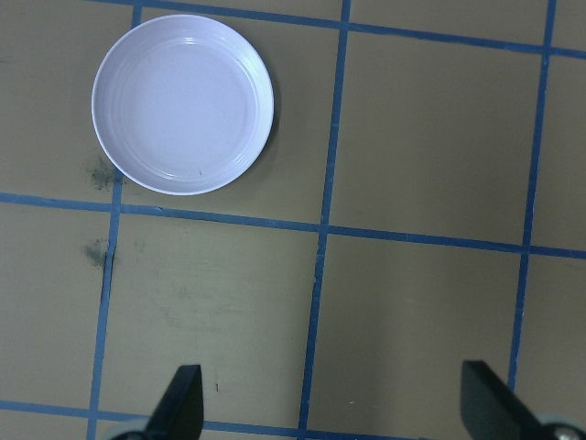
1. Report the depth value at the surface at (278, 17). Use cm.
49.0 centimeters
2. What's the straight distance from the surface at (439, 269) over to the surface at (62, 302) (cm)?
43.3 centimeters
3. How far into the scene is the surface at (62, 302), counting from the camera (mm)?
479 millimeters
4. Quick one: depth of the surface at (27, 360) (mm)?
477 millimeters
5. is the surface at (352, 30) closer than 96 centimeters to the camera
yep
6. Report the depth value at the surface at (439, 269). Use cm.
49.2 centimeters
